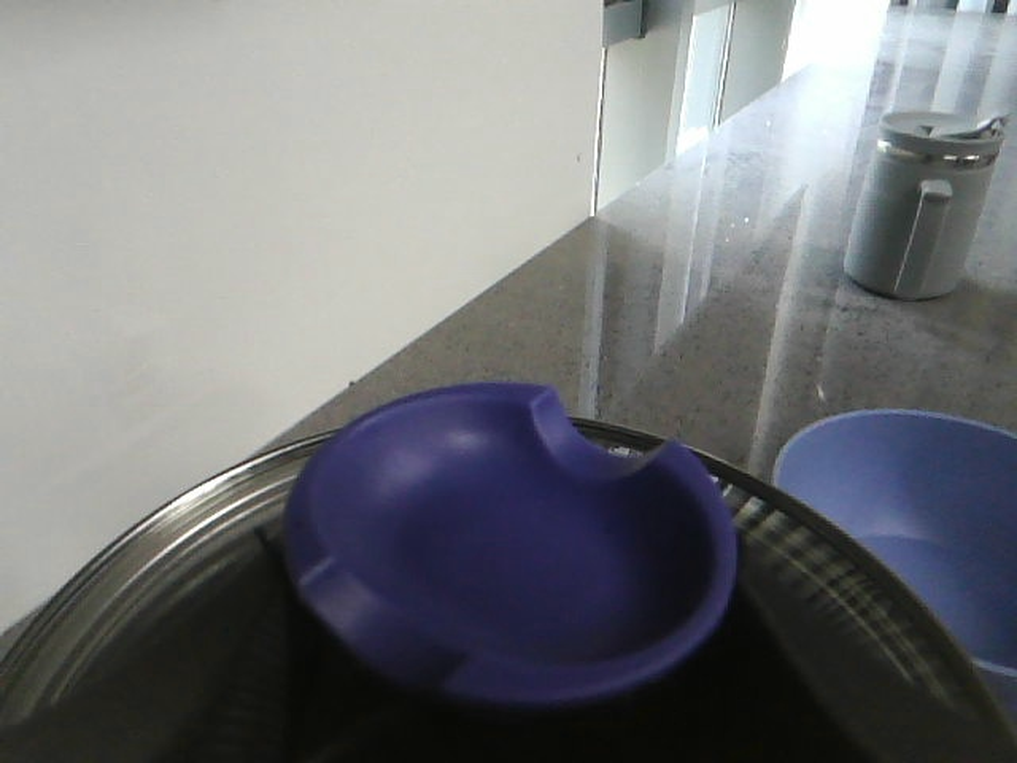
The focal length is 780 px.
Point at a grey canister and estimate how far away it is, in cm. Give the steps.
Position in the image: (930, 170)
Edge pixels: (896, 298), (945, 114)
Size in pixels = √((945 - 896)² + (298 - 114)²) = 190 px
Real size ≈ 14.3 cm
Depth = focal length × real size / size in pixels = 780 × 14.3 / 190 = 58.7 cm
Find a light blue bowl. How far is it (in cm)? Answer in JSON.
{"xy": [919, 484], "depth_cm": 37.3}
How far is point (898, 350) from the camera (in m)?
0.543
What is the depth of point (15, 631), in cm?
33.9
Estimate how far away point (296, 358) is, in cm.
44.5
